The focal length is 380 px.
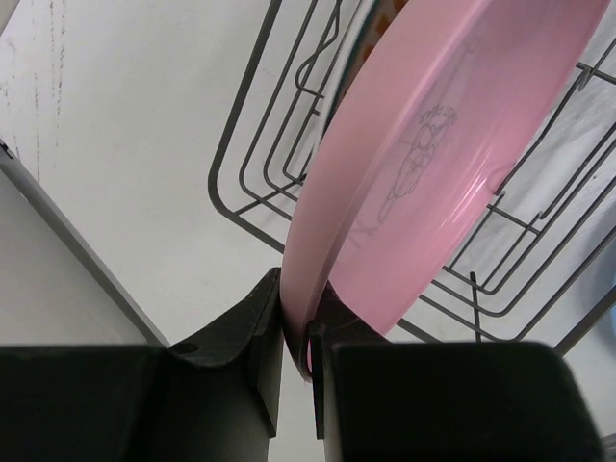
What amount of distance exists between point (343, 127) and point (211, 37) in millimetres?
318

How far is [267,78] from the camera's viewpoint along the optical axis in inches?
13.42

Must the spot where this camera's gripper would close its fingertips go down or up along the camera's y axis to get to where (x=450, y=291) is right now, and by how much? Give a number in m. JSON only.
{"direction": "down", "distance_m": 0.034}

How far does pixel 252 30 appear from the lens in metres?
0.332

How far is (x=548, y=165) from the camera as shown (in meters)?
0.297

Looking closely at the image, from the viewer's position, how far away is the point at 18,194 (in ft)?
1.549

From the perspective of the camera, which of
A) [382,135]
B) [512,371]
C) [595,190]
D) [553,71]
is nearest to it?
[512,371]

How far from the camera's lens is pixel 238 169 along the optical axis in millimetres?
374

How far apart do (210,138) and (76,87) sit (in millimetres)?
167

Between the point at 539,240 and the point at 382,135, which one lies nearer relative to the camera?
the point at 382,135

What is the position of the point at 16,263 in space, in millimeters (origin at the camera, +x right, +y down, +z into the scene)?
(-368, 34, 467)

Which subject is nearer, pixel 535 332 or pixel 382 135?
pixel 382 135

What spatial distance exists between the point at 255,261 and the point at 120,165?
0.184 m

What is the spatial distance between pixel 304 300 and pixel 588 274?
31.6cm

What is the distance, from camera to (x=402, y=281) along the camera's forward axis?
0.216 m

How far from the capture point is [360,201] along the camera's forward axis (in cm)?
8.2

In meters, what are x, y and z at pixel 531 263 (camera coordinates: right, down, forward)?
(0.190, 0.023, 0.321)

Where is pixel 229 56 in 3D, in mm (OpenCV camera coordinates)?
(-75, -166, 344)

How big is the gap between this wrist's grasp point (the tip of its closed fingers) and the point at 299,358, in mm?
46

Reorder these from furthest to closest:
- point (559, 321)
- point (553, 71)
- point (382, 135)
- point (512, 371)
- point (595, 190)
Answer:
point (559, 321), point (595, 190), point (553, 71), point (382, 135), point (512, 371)

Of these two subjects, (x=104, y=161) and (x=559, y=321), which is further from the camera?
(x=104, y=161)

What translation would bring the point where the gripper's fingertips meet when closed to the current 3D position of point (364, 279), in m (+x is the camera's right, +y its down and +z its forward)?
(0.033, 0.005, 0.039)

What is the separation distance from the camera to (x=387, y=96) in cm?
7.9

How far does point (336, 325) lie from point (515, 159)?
18.6cm

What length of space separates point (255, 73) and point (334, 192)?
297 millimetres

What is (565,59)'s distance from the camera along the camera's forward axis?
0.178 m

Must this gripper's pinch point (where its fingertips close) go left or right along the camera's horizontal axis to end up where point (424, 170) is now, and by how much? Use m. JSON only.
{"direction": "right", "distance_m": 0.060}
